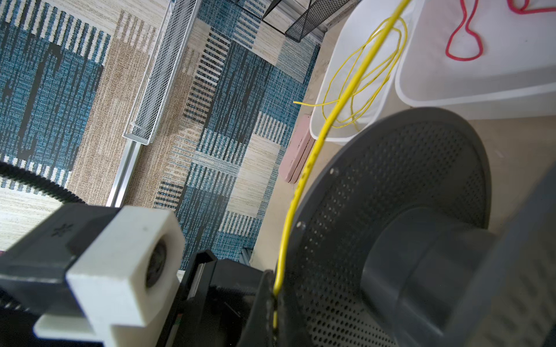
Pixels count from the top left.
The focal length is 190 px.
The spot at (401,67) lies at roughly 22.6 cm from the camera.
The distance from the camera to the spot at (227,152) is 61.7 cm.
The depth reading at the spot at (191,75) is 54.6 cm.
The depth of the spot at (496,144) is 18.8 cm.
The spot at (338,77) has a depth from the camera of 37.9 cm.
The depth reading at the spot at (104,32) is 46.5 cm.
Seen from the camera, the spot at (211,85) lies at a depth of 56.8 cm.
